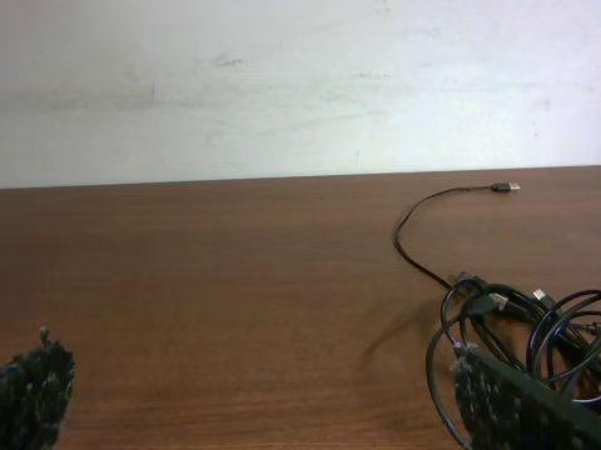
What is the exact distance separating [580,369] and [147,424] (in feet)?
0.965

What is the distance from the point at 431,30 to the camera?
542mm

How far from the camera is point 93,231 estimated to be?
48.2 centimetres

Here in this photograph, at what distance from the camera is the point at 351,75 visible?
0.563 meters

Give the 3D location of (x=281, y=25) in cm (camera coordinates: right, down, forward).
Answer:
(-2.6, -25.9, 52.6)

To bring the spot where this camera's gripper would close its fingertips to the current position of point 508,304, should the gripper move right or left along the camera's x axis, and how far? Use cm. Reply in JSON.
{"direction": "right", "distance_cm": 18.0}

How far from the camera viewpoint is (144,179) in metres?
0.616

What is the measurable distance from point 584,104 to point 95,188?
72.2 centimetres

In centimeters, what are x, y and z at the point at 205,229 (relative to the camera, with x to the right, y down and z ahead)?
(-11.5, 0.5, 48.7)

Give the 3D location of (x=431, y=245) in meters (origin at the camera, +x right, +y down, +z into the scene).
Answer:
(0.142, 0.023, 0.455)

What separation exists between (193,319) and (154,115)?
34.3cm

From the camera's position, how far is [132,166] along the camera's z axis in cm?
60.4

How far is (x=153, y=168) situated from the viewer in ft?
1.994

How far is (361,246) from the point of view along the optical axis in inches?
17.84

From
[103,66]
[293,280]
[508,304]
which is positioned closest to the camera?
[508,304]

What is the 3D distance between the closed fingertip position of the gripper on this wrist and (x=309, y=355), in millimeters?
235

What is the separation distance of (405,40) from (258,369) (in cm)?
45.9

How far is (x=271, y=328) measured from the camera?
1.130ft

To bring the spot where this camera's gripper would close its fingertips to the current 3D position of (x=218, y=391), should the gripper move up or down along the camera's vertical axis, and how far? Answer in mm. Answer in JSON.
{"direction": "down", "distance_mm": 86}

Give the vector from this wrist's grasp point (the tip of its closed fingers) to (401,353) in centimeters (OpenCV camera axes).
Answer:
(8.5, 6.6, 22.7)

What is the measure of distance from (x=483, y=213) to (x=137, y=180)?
0.492 meters

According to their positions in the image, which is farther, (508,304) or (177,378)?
(508,304)

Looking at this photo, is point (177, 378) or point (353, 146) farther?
point (353, 146)

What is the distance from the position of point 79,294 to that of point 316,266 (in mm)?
235

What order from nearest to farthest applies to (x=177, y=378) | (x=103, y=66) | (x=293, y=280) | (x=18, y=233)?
(x=177, y=378)
(x=293, y=280)
(x=18, y=233)
(x=103, y=66)

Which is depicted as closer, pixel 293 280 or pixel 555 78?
pixel 293 280

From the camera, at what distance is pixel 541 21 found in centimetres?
54.5
